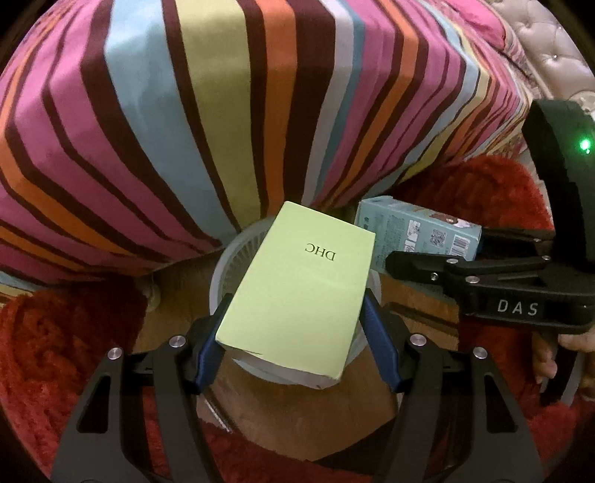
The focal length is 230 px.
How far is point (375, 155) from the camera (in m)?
0.23
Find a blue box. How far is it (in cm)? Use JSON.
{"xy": [417, 234], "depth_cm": 12.4}
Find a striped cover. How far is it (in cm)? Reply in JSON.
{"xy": [223, 112], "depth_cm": 10.8}
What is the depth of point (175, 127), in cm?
10.1
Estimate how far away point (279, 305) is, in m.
0.09
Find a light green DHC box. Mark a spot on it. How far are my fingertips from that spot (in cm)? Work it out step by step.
Where the fingertips would meet: pixel (296, 302), depth ≈ 13.1 cm
Light green DHC box: pixel (301, 294), depth ≈ 9.8 cm
Forward = object depth - fingertip depth = 9.8 - 13.1 = -3.3 cm
Right of the fingertips ≈ 0.2 cm
Down from the fingertips ≈ -1.3 cm
Total distance = sqrt(forward^2 + right^2 + down^2) = sqrt((-3.3)^2 + 0.2^2 + (-1.3)^2) = 3.6 cm
